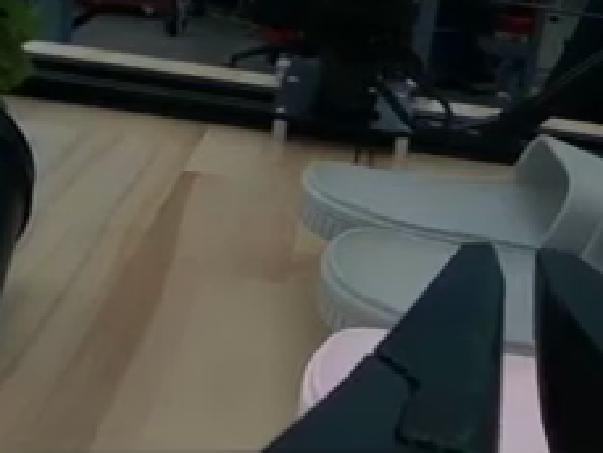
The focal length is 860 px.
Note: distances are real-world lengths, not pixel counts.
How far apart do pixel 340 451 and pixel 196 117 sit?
72.8 cm

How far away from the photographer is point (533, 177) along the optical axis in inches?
18.52

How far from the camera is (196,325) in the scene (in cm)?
47.2

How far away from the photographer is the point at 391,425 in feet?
0.209

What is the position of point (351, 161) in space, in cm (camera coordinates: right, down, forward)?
(4.4, -5.5, 72.5)

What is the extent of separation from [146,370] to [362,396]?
14.78 inches

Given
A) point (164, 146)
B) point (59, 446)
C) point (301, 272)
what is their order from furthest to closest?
point (164, 146) > point (301, 272) > point (59, 446)

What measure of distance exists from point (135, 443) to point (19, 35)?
375 millimetres

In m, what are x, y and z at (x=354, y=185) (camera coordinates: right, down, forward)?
(0.030, -0.023, 0.474)

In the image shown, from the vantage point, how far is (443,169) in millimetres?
731

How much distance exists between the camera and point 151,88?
2.620 ft

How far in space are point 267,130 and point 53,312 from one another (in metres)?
0.340

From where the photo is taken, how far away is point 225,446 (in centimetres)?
38.8

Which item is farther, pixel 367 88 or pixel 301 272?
pixel 367 88

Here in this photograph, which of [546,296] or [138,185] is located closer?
[546,296]

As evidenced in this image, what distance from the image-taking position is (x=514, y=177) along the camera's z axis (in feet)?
1.627

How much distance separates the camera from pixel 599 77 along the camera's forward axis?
0.741 m

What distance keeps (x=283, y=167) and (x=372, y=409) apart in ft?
2.065

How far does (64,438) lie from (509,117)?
0.504m

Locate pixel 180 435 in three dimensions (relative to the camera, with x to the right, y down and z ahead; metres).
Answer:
(-0.050, 0.090, 0.393)

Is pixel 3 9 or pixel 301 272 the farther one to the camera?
pixel 3 9

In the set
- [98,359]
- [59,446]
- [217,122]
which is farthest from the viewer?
[217,122]

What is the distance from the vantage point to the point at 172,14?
458.5 cm
